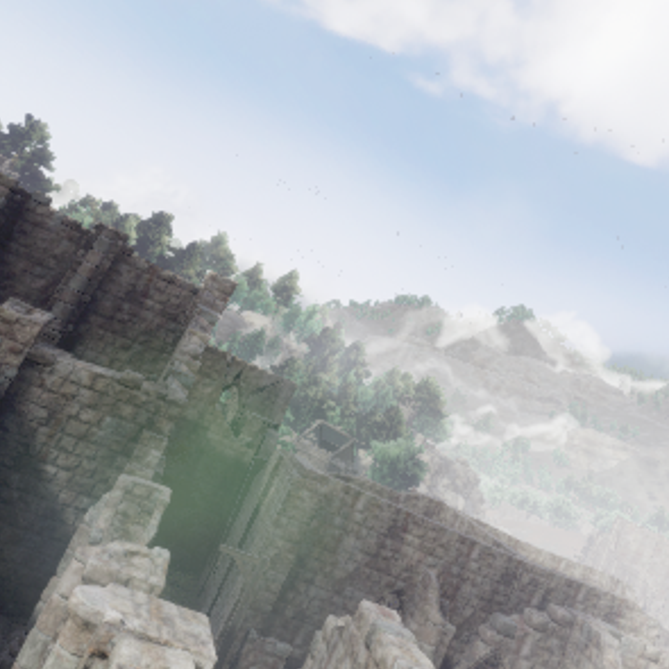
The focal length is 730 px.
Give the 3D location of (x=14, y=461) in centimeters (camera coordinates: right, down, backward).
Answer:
(-899, 354, -2296)

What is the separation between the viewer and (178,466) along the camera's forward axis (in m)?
40.1

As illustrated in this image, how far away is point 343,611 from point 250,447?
1455 cm

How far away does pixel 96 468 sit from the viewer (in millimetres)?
23389

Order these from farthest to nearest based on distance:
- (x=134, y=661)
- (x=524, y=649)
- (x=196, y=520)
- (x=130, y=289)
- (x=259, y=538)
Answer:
(x=196, y=520)
(x=130, y=289)
(x=259, y=538)
(x=524, y=649)
(x=134, y=661)

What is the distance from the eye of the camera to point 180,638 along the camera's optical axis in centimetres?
871

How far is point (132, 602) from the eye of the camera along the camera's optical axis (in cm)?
919

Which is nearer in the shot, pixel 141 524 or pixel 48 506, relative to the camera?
pixel 141 524

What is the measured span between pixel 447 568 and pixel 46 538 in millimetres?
13936

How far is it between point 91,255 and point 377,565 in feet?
56.1

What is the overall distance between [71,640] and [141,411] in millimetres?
15248

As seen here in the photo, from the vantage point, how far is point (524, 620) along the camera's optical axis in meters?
25.1

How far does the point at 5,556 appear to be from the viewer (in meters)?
23.0

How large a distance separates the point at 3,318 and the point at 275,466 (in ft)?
43.1

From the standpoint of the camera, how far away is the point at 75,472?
23.3 m

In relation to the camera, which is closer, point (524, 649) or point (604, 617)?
point (524, 649)

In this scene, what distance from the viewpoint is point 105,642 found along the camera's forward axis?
27.4ft

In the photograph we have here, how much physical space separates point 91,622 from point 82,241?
84.7ft

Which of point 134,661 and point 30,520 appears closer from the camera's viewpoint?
point 134,661

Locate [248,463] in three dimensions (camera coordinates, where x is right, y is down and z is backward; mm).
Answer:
(-4232, 6750, -40668)

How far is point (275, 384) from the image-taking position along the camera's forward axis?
153 ft

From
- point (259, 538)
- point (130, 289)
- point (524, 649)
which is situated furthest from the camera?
point (130, 289)

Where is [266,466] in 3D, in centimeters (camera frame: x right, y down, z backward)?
(-279, 586, -3455)
